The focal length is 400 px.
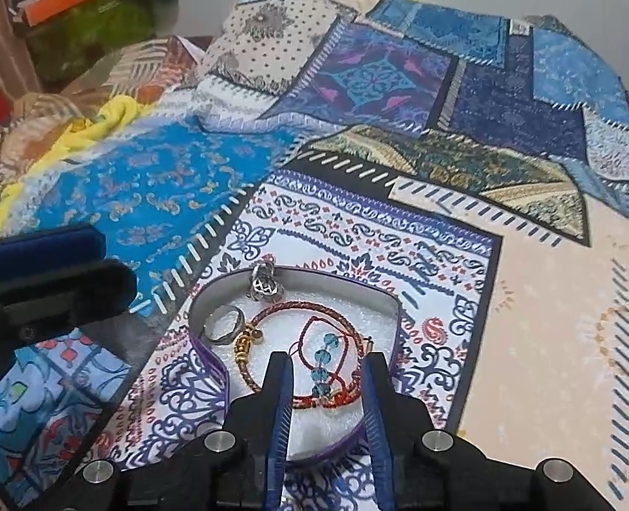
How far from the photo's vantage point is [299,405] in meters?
0.163

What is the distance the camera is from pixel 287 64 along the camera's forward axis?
21.35 inches

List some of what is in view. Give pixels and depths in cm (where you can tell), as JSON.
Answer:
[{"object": "silver charm", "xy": [263, 282], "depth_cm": 20.1}, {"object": "braided bracelet", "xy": [282, 313]}, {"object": "patterned bedspread", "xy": [579, 306], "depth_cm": 22.0}, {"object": "silver ring", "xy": [223, 324]}, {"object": "jewelry tray", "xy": [385, 301], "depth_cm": 19.3}, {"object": "red beaded cord", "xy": [328, 364]}]

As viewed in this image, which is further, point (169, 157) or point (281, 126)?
point (281, 126)

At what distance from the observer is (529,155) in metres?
0.405

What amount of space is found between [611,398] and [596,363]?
0.025 m

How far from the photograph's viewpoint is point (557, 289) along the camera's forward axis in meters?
0.230

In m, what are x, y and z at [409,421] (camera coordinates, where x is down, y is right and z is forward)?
(0.039, 0.022, 0.086)

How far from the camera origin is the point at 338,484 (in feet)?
0.516

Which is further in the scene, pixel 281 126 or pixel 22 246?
pixel 281 126

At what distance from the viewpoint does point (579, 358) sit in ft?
0.642

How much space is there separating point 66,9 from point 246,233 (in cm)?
155.7

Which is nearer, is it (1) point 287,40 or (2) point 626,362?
(2) point 626,362

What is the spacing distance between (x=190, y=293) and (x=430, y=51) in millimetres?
547

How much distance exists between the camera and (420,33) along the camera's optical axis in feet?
2.009

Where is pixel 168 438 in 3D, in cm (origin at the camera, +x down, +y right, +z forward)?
(8.8, -7.1, 16.9)

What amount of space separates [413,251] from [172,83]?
0.909m

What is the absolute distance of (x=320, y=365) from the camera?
0.179 metres
